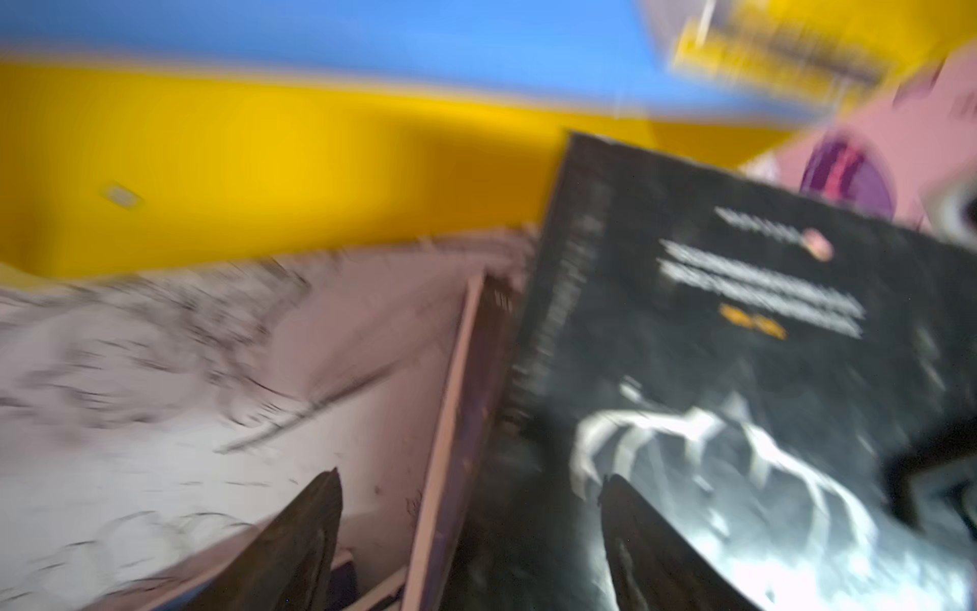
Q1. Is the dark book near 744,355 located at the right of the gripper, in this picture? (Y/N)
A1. Y

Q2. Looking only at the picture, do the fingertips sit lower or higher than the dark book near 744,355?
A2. lower

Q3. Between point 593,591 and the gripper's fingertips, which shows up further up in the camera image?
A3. the gripper's fingertips

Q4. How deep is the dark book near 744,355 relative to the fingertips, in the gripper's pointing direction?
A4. 1.0 inches

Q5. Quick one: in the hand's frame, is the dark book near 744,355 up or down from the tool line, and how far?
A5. 1.0 inches up

